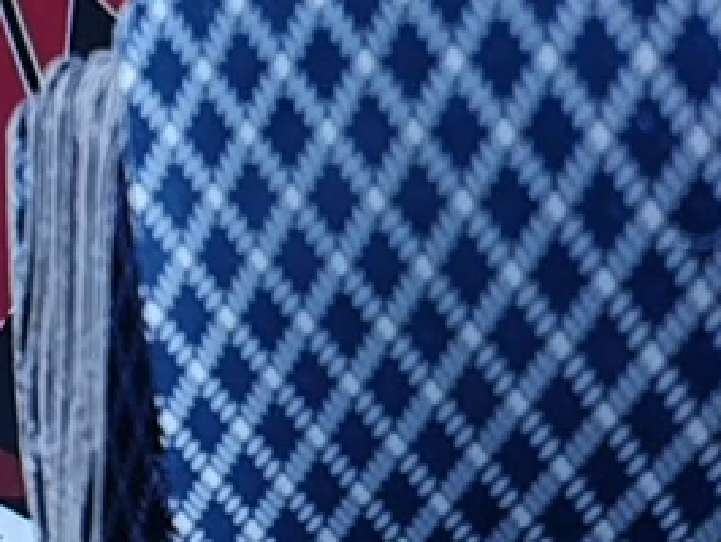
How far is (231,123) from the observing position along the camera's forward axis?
4.3 centimetres

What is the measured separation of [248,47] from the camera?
4.2cm

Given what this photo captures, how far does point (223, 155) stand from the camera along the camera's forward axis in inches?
1.70

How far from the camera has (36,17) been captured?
0.285m
